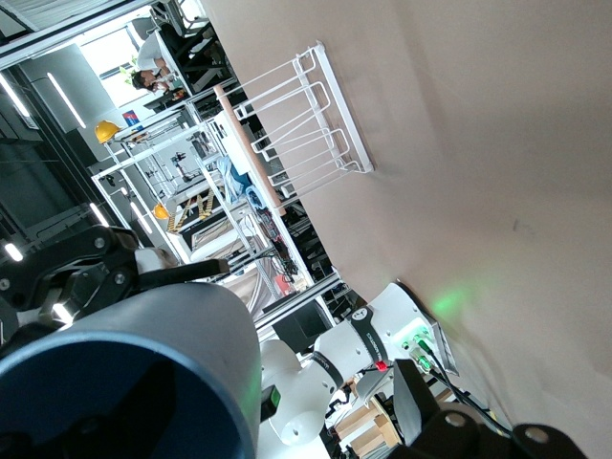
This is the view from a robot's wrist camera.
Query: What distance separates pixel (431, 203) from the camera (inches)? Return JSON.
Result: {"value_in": 21.4}
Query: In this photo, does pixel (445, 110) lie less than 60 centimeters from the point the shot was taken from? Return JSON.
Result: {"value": true}
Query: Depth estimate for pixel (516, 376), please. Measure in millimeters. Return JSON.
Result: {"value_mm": 588}
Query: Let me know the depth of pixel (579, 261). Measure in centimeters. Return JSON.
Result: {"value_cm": 34.8}
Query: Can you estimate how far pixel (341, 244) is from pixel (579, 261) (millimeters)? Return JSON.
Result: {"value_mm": 892}
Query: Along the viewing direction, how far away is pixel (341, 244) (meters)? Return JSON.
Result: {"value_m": 1.228}
